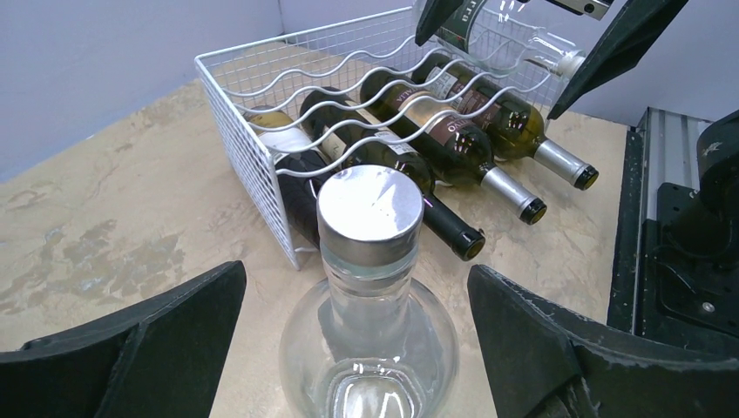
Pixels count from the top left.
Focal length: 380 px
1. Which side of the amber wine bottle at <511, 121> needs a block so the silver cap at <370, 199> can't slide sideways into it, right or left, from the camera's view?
left
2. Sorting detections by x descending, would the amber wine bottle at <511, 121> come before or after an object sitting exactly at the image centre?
before
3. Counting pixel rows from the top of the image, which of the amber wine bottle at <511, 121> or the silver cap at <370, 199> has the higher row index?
the silver cap
